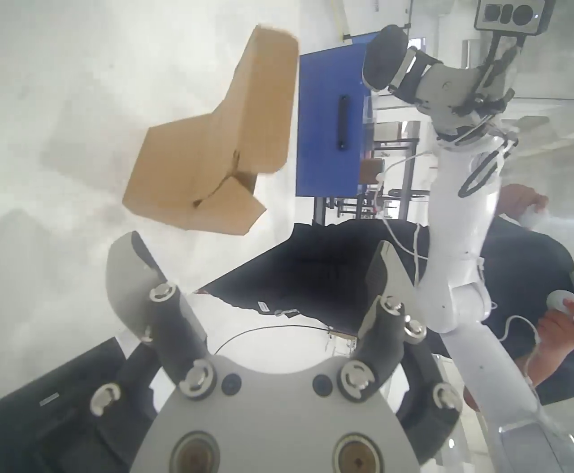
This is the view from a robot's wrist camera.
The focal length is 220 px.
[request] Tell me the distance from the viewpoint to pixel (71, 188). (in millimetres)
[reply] 149 mm
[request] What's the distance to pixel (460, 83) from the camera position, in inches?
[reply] 7.7 in
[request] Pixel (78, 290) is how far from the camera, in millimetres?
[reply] 159 mm
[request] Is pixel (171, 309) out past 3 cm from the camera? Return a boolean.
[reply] True
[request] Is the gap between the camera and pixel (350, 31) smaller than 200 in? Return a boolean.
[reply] True
